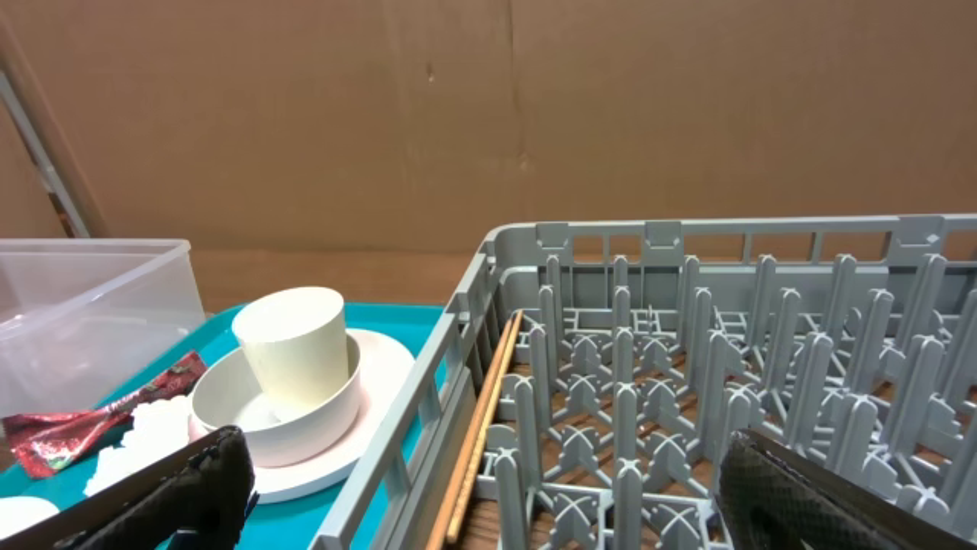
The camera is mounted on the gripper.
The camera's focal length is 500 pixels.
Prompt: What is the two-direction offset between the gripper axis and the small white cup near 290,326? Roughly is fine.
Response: Left by 13 centimetres, down by 10 centimetres.

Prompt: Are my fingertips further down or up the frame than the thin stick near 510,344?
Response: Down.

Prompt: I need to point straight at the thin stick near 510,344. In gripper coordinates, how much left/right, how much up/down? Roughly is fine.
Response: Right by 2 centimetres, down by 15 centimetres.

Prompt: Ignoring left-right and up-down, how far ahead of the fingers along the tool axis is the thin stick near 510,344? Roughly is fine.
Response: 28 centimetres.

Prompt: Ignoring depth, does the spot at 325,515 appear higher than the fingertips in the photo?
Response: No.

